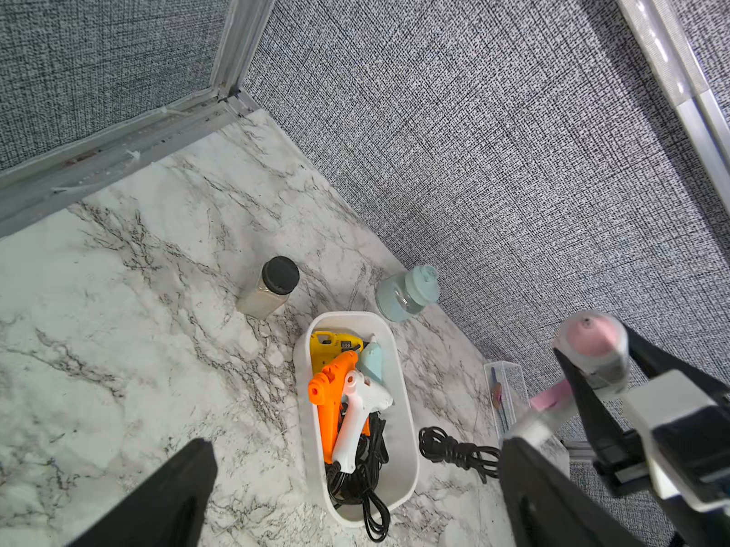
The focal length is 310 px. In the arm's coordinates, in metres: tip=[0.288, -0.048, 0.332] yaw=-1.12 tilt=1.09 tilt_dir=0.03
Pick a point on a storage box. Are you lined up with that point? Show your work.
Storage box: at (407, 426)
Spot straight below the gripper: (163, 449)
Gap right in the picture ≈ 0.309 m
Gap up in the picture ≈ 0.025 m
Picture right, in the arm's axes = (cos(yaw), sin(yaw)) = (cos(-1.12), sin(-1.12)) = (0.436, -0.900)
Picture up, in the arm's axes = (-sin(yaw), cos(yaw)) = (0.900, 0.436)
Move = gap right × picture right + gap up × picture up = 0.309 × (0.436, -0.900) + 0.025 × (0.900, 0.436) = (0.157, -0.267) m
Target = tip + move = (0.288, -0.048) + (0.157, -0.267) = (0.445, -0.315) m
Distance to move = √(0.157² + (-0.267)²) = 0.310 m
Lined up (within 0.02 m)? 0.310 ≥ 0.02, so no
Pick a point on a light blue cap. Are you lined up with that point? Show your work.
Light blue cap: at (424, 285)
Spot straight below the gripper: (163, 449)
Gap right in the picture ≈ 0.323 m
Gap up in the picture ≈ 0.230 m
Picture right, in the arm's axes = (cos(yaw), sin(yaw)) = (cos(-1.12), sin(-1.12)) = (0.436, -0.900)
Picture up, in the arm's axes = (-sin(yaw), cos(yaw)) = (0.900, 0.436)
Move = gap right × picture right + gap up × picture up = 0.323 × (0.436, -0.900) + 0.230 × (0.900, 0.436) = (0.348, -0.190) m
Target = tip + move = (0.288, -0.048) + (0.348, -0.190) = (0.636, -0.238) m
Distance to move = √(0.348² + (-0.190)²) = 0.396 m
Lined up (within 0.02 m)? 0.396 ≥ 0.02, so no
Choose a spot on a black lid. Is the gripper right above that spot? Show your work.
Black lid: at (274, 284)
Spot straight below the gripper: (163, 449)
Gap right in the picture ≈ 0.059 m
Gap up in the picture ≈ 0.159 m
Picture right, in the arm's axes = (cos(yaw), sin(yaw)) = (cos(-1.12), sin(-1.12)) = (0.436, -0.900)
Picture up, in the arm's axes = (-sin(yaw), cos(yaw)) = (0.900, 0.436)
Move = gap right × picture right + gap up × picture up = 0.059 × (0.436, -0.900) + 0.159 × (0.900, 0.436) = (0.169, 0.016) m
Target = tip + move = (0.288, -0.048) + (0.169, 0.016) = (0.457, -0.032) m
Distance to move = √(0.169² + 0.016²) = 0.170 m
Lined up (within 0.02 m)? 0.170 ≥ 0.02, so no
